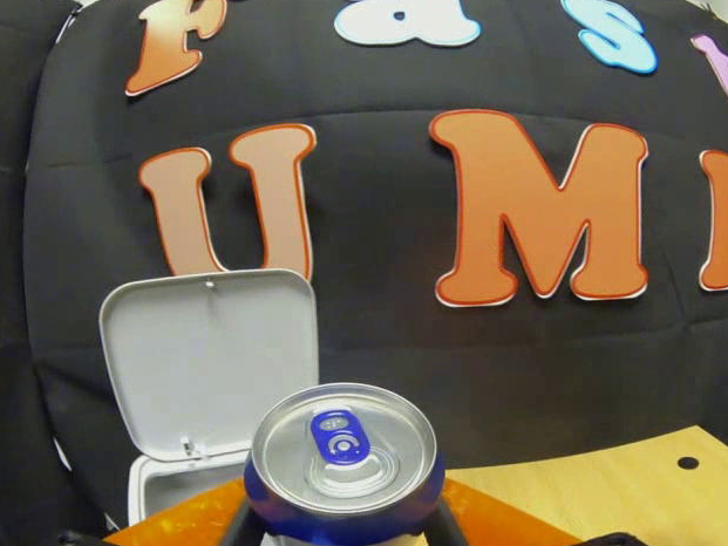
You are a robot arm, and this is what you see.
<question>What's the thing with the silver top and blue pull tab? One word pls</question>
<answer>Can</answer>
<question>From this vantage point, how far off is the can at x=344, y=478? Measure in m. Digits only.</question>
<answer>0.087</answer>
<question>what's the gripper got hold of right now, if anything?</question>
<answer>It has a blue drink can with a silver top between its orange fingers.</answer>
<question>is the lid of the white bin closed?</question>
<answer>No, it's open.</answer>
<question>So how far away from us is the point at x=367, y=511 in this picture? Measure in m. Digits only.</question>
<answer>0.078</answer>
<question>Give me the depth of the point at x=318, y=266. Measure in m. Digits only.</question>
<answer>0.575</answer>
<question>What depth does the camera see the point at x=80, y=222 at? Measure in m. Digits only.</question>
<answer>0.565</answer>
